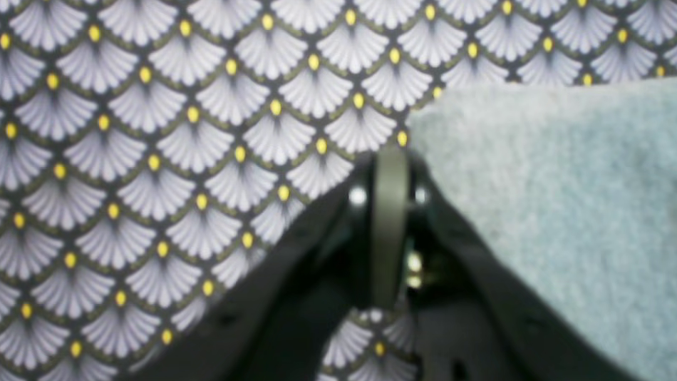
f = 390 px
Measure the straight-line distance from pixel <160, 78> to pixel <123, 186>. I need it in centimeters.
About 5.1cm.
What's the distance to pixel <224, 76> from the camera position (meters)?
About 0.183m.
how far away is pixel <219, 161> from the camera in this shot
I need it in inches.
About 7.2in.
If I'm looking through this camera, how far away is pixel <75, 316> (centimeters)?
About 18.5cm.
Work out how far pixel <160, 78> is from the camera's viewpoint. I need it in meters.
About 0.184m.
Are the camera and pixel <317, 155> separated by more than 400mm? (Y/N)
N.
